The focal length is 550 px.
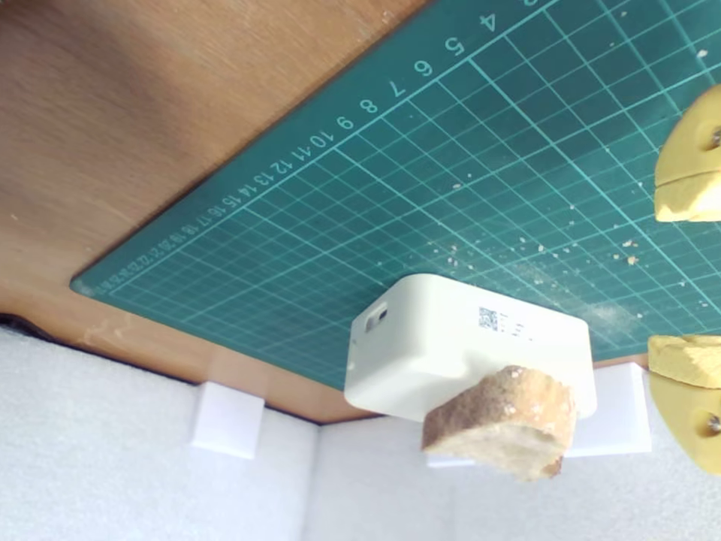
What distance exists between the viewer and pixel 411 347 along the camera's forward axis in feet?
1.064

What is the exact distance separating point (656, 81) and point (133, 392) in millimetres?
518

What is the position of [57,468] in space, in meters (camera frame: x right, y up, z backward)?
(-0.267, -0.174, -0.489)

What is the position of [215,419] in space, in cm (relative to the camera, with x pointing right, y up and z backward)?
(-15.5, -16.0, -59.3)

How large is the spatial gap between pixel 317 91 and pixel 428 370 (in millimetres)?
172

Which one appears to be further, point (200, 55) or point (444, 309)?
point (444, 309)

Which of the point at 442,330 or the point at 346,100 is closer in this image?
the point at 346,100

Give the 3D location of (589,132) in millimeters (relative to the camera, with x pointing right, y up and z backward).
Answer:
(94, 56, -232)

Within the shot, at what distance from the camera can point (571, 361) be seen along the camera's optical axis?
36.1 cm

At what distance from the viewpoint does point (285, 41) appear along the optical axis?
21.3cm

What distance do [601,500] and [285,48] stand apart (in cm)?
40.0

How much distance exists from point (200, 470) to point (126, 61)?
0.462 metres

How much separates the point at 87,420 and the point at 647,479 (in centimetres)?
47.8

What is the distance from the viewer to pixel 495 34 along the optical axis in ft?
0.649

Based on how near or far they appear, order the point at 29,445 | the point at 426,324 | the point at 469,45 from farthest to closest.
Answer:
1. the point at 29,445
2. the point at 426,324
3. the point at 469,45

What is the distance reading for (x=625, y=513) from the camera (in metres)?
0.415

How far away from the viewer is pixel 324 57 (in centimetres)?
21.8

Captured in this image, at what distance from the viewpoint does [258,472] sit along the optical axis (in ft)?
2.056

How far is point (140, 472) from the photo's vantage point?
537mm

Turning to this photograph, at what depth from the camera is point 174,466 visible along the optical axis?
56.2 cm

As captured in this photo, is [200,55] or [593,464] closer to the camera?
[200,55]

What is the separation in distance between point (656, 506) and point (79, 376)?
49.6 centimetres

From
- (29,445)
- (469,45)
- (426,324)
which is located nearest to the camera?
(469,45)
